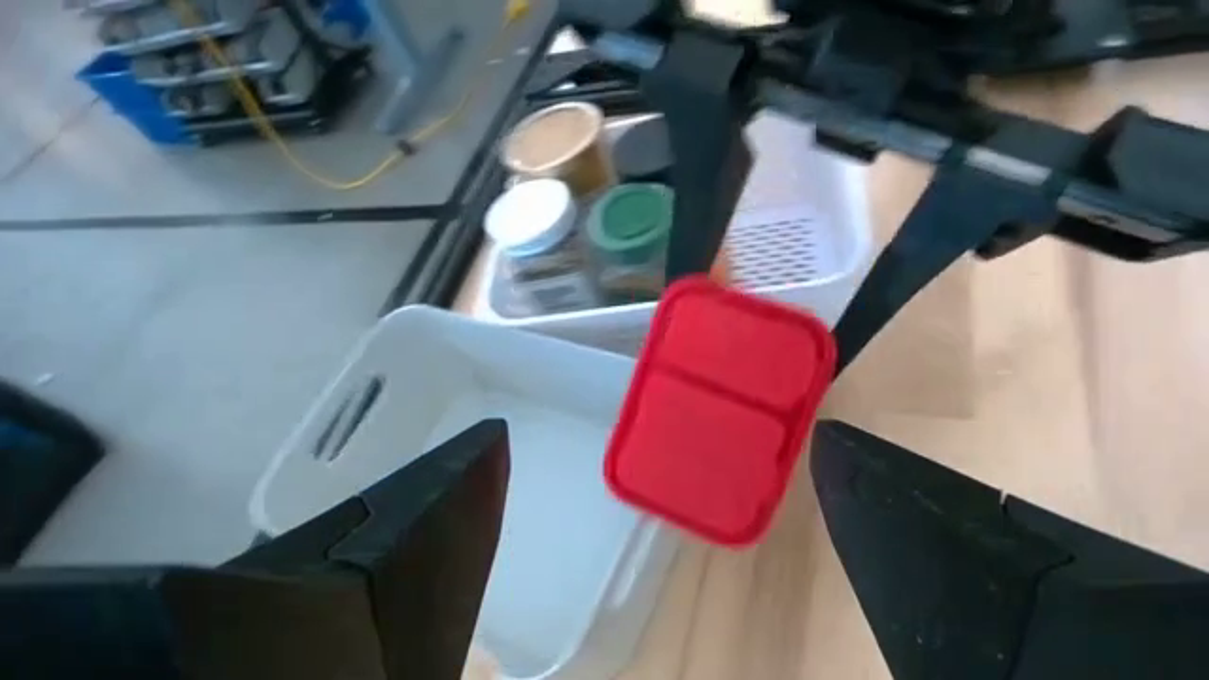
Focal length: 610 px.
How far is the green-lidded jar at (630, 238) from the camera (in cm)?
29.2
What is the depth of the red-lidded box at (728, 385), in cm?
16.1
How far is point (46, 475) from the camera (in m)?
1.78
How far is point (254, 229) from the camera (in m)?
2.42
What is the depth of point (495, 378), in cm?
37.7
